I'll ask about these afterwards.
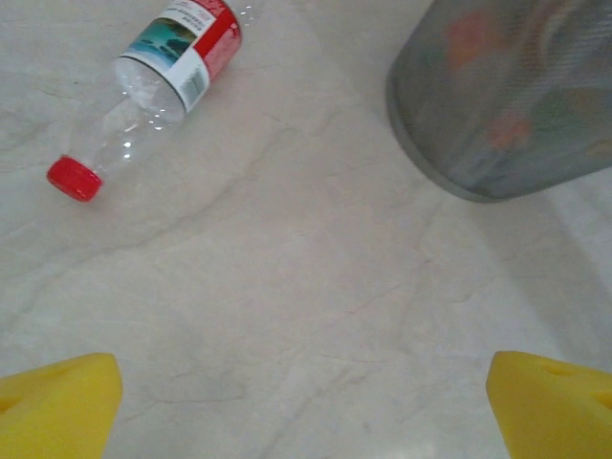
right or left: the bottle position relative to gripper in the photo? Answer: left
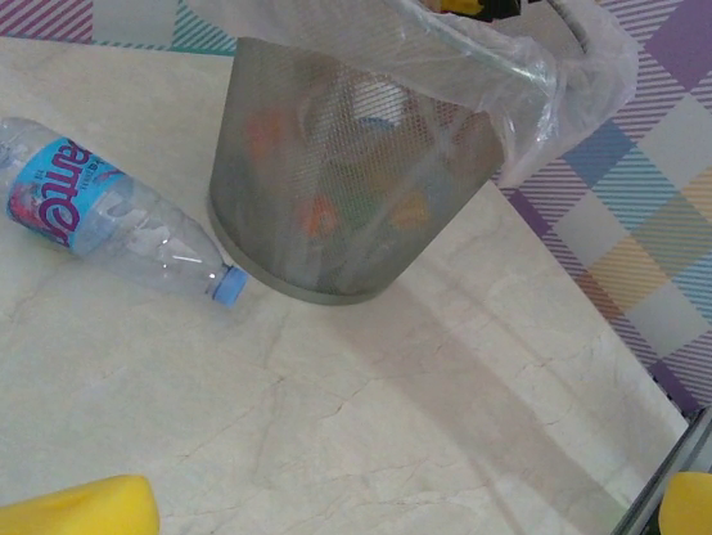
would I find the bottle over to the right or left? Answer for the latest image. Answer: left
